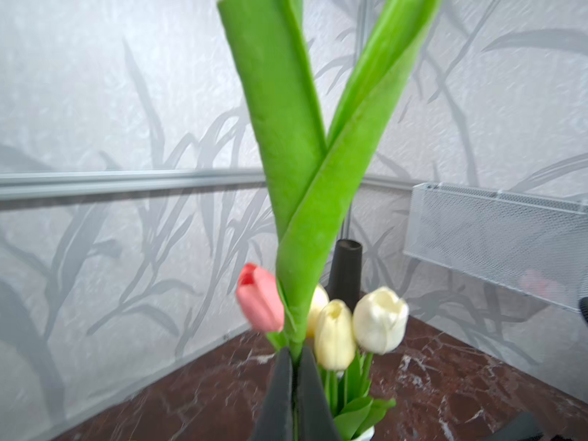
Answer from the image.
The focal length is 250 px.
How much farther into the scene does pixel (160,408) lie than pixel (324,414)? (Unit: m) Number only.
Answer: 0.395
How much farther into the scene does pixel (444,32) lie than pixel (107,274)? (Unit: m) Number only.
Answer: 0.187
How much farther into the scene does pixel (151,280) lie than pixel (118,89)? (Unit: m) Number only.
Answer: 0.103
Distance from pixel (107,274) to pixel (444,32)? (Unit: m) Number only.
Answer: 0.936
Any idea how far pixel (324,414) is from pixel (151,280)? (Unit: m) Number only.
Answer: 0.542
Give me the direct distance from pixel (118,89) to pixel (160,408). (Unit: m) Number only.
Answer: 0.528
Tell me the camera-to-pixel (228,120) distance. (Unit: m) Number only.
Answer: 0.551
